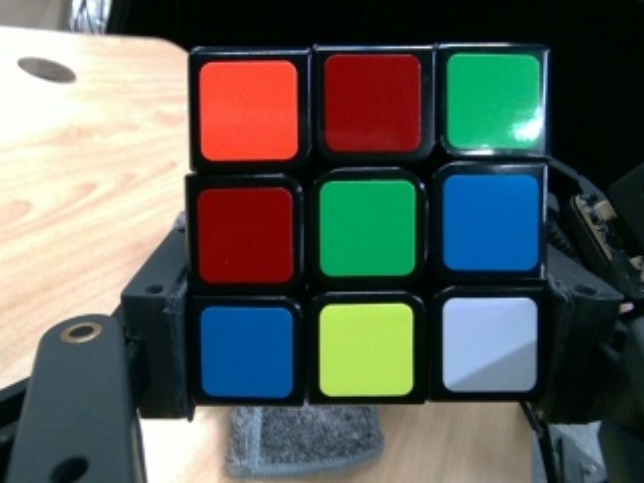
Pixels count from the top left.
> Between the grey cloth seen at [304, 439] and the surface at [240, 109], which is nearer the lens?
The surface at [240, 109] sits closer.
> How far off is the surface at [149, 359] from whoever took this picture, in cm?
Its depth is about 8 centimeters.
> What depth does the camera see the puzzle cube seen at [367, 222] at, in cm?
Approximately 8 centimeters.
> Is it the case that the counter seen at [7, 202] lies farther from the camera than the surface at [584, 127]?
nope
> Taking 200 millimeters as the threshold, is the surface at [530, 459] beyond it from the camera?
yep
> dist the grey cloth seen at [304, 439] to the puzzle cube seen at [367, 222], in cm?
Around 18 centimeters, point to point.
